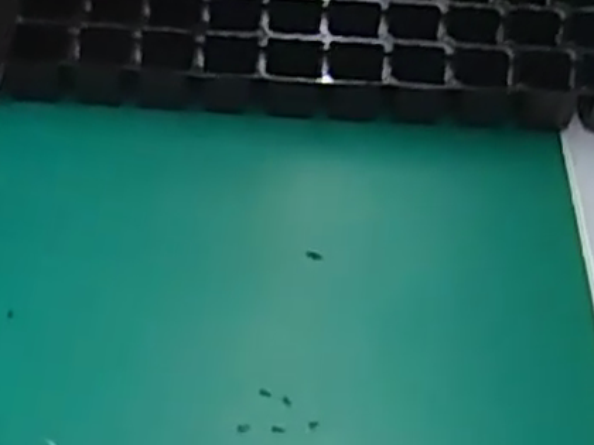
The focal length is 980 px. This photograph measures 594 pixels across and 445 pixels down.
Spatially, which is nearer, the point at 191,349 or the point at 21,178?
the point at 191,349

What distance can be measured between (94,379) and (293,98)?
0.18 meters

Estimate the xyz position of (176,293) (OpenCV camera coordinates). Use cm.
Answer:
(-5.3, 3.1, 42.9)

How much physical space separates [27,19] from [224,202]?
14.9cm

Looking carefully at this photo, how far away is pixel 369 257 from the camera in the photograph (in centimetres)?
44.8

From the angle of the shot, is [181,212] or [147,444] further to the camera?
[181,212]

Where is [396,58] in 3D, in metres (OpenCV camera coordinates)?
(0.052, -0.085, 0.509)

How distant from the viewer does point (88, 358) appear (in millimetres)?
406

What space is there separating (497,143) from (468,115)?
21mm

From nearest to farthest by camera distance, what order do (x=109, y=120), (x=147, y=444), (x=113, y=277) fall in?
1. (x=147, y=444)
2. (x=113, y=277)
3. (x=109, y=120)

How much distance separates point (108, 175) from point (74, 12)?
10.8 cm

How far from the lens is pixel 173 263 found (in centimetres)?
43.8

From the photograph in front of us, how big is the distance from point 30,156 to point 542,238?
0.804 ft

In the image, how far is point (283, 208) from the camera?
18.07 inches

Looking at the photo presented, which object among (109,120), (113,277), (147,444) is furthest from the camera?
(109,120)

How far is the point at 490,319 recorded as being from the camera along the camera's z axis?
432mm

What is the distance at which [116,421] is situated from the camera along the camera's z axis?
38.7 centimetres

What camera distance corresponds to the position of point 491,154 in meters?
0.49

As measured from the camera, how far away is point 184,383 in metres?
0.40

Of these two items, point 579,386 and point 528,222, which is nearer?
point 579,386

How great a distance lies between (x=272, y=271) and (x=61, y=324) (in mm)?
94

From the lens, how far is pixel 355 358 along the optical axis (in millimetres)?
412

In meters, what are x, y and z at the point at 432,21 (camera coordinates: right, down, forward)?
(0.073, -0.108, 0.527)
